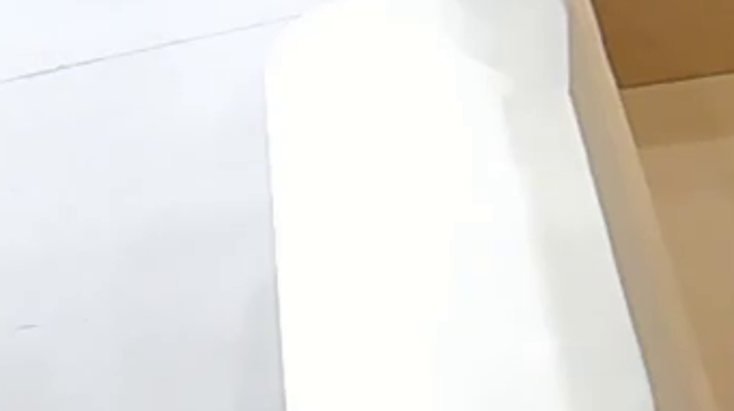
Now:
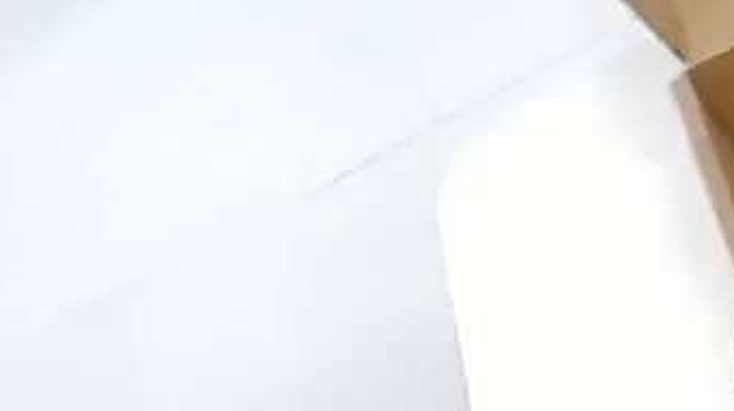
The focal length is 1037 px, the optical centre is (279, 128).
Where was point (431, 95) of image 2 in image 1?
[162, 17]
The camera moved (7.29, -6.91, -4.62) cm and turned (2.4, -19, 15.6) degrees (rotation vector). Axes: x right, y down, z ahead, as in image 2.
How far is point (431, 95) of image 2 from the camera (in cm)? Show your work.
In image 1: (162, 17)
Lens distortion: small
Without the rotation = (162, 17) rotated by (-2.4, 19, -15.6) degrees = (485, 48)
Shift in x = 485 - 431 = 54 px
Pixels from centre = 485 - 279 = 206 px
Depth = (focal length * move right - pixels from centre * move ahead) / shift = (1037 * 7.29 - 206 * (-4.62)) / 54 = (7559.73 - (-951.72)) / 54 = 8511.45 / 54 = 157.6 cm
